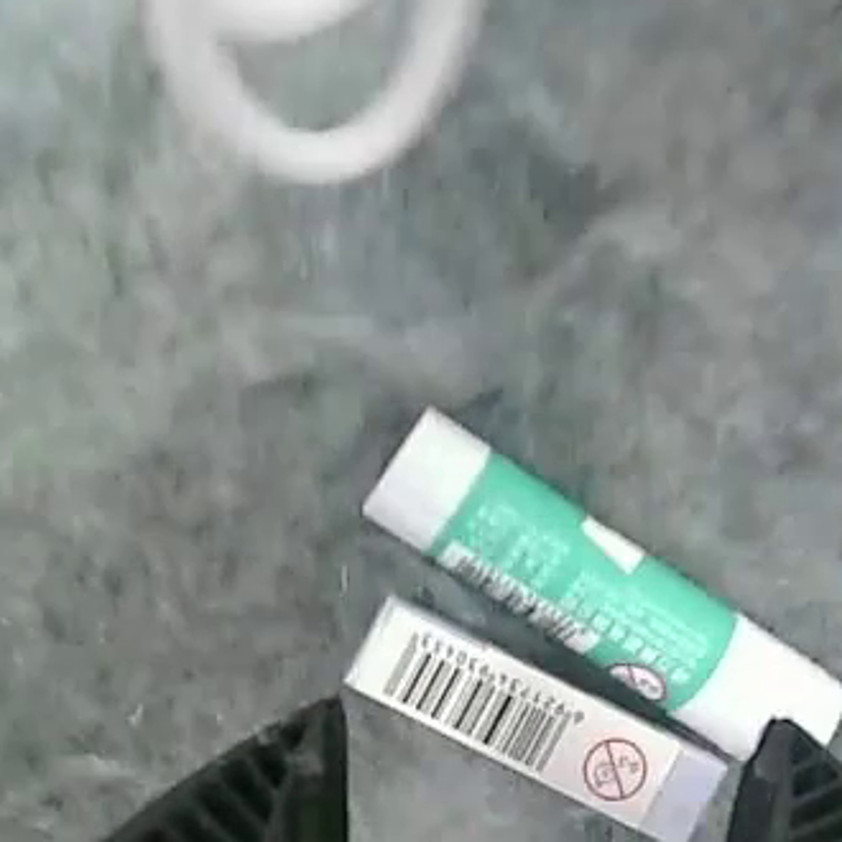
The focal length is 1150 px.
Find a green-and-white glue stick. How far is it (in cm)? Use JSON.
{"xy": [600, 595], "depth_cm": 17.5}
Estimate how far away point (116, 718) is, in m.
0.186
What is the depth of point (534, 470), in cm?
19.0
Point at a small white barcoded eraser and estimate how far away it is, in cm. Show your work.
Position in the image: (529, 718)
Endpoints: (364, 641), (707, 805)
Size in the image = √((707 − 364)² + (805 − 641)²) = 380 px
True size ≈ 5.9 cm
Depth = focal length × true size / size in the image = 1150 × 5.9 / 380 = 17.9 cm
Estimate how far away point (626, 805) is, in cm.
17.8
